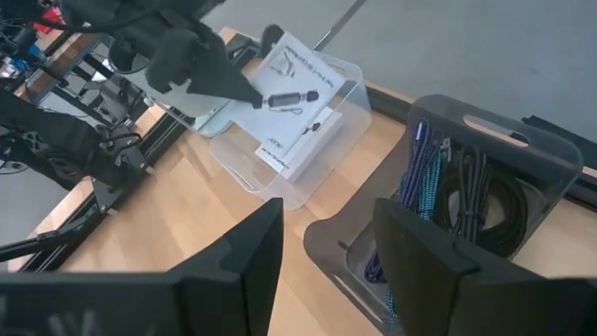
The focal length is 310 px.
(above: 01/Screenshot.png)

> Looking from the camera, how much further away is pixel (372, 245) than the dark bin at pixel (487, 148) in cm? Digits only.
5.0
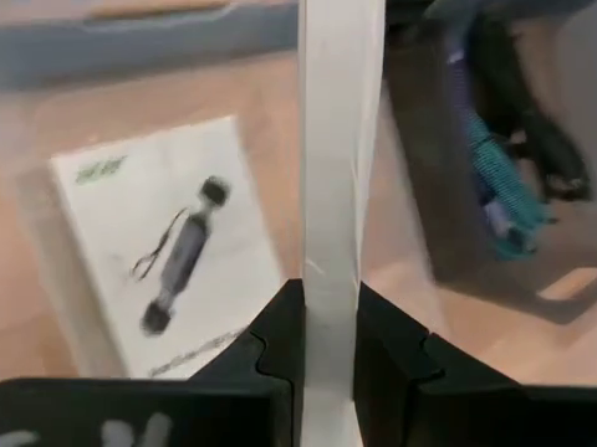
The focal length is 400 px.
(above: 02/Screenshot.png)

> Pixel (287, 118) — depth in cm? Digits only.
23.5
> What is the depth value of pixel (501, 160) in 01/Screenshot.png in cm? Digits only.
28.3
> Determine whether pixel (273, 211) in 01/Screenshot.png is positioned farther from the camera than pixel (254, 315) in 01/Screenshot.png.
yep
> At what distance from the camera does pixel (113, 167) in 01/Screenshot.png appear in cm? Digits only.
56.7
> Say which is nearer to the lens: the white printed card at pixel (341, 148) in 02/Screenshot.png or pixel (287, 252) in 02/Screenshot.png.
white printed card at pixel (341, 148) in 02/Screenshot.png
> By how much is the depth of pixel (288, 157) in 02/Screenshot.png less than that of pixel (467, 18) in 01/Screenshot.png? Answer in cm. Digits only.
133.9
